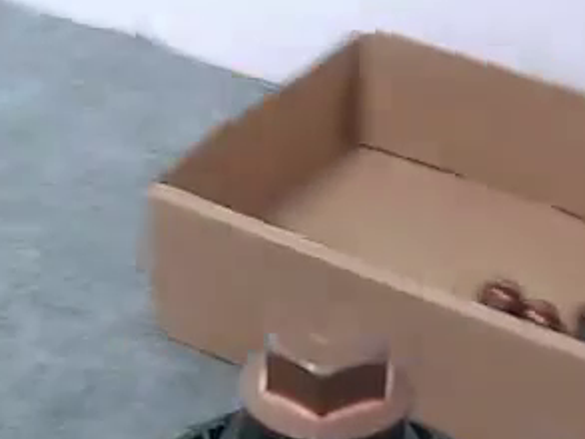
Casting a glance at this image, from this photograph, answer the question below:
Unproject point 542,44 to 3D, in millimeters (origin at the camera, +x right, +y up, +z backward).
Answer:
(135, 95, -483)

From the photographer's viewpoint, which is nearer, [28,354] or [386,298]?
[386,298]

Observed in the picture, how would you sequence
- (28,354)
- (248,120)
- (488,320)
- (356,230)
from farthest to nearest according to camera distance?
(356,230)
(248,120)
(28,354)
(488,320)

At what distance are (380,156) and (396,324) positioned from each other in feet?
0.652

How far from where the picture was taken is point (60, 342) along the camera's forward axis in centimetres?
35.9

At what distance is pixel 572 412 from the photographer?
0.935 feet

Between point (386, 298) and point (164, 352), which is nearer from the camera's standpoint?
point (386, 298)

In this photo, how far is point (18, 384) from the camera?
339 millimetres

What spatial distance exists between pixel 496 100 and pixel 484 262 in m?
0.088

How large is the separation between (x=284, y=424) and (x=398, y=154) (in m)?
0.387

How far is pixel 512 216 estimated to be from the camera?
1.484 ft

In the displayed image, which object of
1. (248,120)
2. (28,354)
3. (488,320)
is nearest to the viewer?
(488,320)

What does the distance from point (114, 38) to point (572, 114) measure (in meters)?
0.293

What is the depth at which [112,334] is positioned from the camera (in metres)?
0.364

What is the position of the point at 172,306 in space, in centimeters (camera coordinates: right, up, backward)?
(-4.7, -3.4, -35.8)

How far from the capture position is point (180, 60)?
56.7cm

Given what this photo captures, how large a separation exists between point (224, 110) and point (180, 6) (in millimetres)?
90

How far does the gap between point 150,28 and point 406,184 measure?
0.708 feet

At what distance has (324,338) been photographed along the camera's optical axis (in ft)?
0.381

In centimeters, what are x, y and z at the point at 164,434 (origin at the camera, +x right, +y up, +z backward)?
(-4.5, -7.7, -32.4)

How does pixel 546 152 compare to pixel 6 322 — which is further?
pixel 546 152

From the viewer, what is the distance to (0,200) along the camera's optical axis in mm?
432

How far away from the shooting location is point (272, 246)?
0.314m
